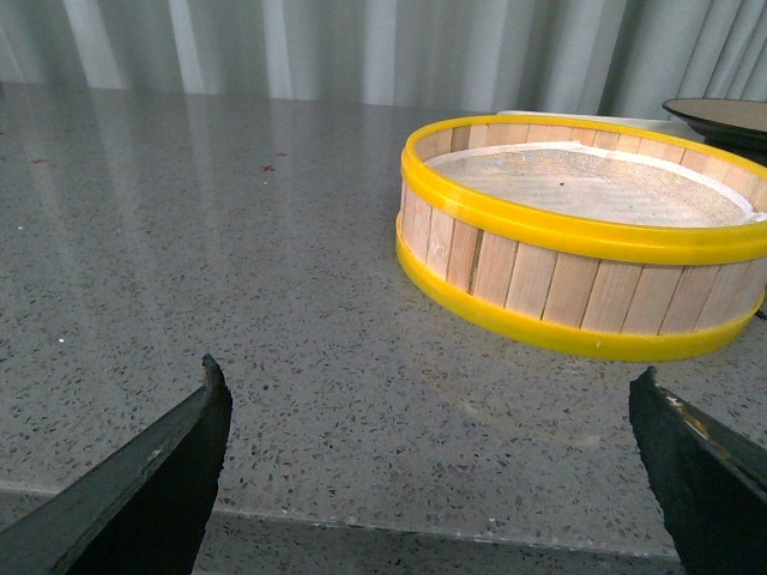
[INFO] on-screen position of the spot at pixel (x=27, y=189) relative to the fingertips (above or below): above
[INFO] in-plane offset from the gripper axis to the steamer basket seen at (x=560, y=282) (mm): right by 70, down by 31
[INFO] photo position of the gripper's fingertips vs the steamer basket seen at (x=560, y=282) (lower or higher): lower
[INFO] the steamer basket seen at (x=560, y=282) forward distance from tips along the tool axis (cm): 10.8
